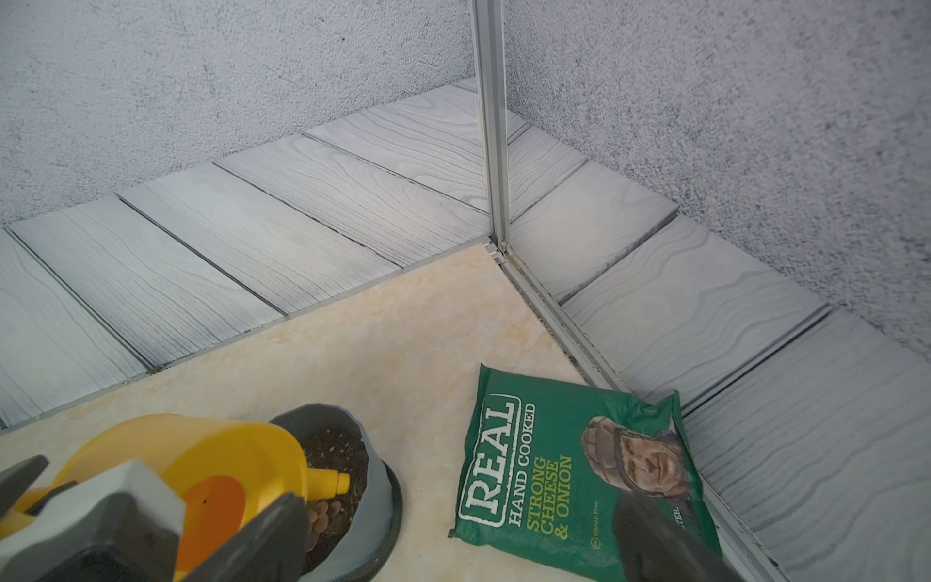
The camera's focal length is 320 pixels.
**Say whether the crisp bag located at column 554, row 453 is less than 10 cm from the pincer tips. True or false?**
false

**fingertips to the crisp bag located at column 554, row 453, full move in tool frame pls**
right: 9.8 cm, down: 19.6 cm and forward: 18.7 cm

